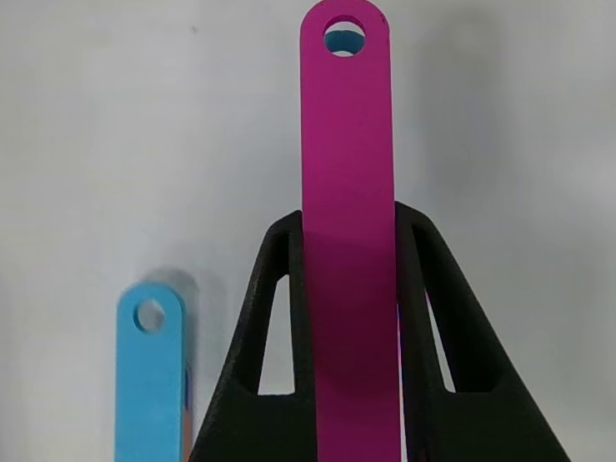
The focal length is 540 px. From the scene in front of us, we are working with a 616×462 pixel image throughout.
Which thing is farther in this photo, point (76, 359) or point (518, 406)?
point (76, 359)

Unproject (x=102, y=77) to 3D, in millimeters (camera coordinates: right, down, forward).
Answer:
(-65, -49, 173)

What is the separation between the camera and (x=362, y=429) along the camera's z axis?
0.376 feet

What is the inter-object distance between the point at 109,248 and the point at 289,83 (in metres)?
0.075

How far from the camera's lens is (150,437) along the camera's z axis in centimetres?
15.2

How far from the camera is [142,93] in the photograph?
0.171m

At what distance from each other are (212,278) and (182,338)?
0.021 meters

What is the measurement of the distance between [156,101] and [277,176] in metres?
0.045

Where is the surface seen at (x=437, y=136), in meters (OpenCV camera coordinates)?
(0.037, -0.027, 0.158)

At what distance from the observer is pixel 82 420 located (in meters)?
0.167

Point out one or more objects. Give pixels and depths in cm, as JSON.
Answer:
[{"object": "pink bar", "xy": [348, 236], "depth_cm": 11.8}]

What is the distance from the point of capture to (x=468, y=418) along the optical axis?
0.258ft

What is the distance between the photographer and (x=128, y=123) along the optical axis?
0.560 feet

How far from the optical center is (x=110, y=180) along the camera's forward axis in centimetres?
17.0

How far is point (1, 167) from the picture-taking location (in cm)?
17.5

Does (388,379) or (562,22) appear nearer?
(388,379)

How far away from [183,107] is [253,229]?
4.4 cm
